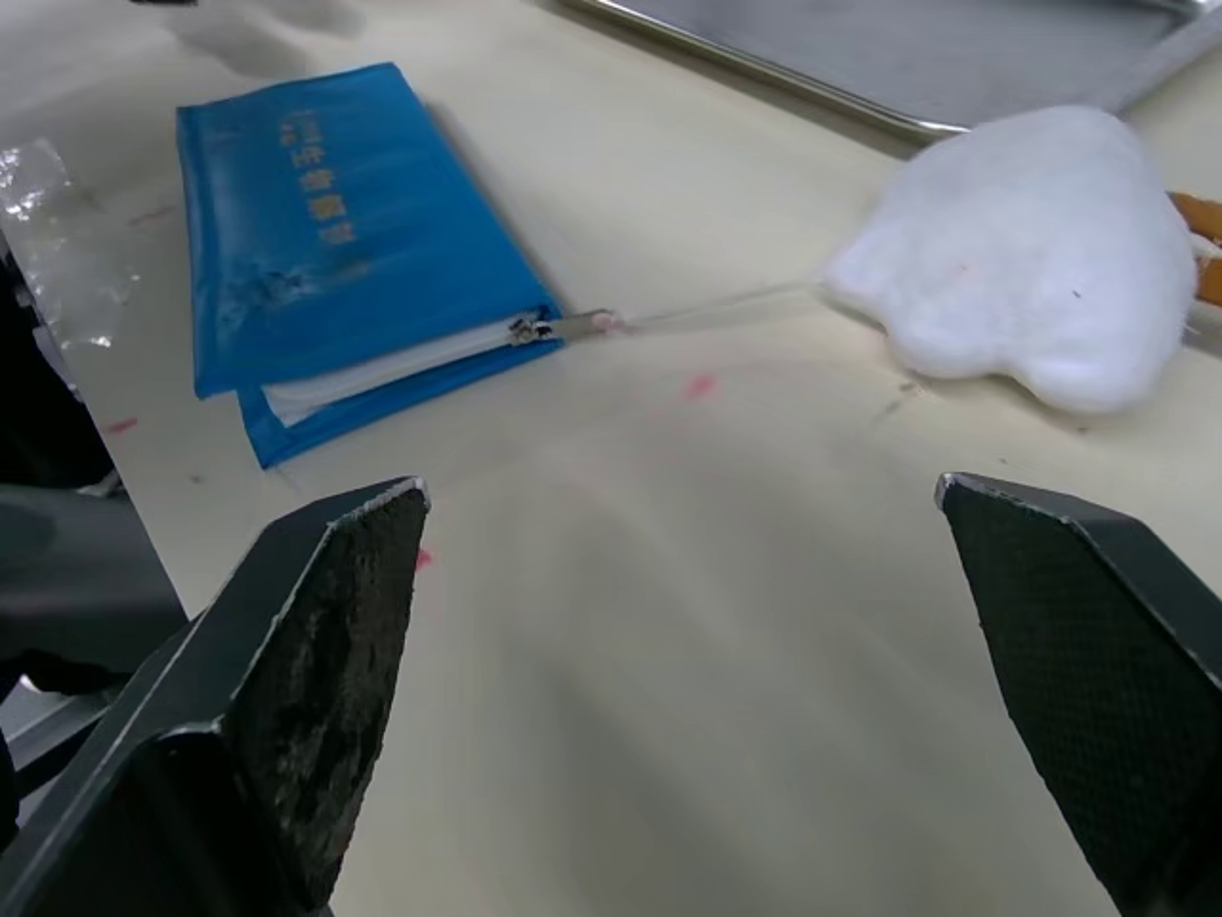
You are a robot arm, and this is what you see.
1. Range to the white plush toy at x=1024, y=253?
The white plush toy at x=1024, y=253 sits about 16.3 cm away.
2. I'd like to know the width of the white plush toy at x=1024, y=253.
That'd be about 7.5 cm.
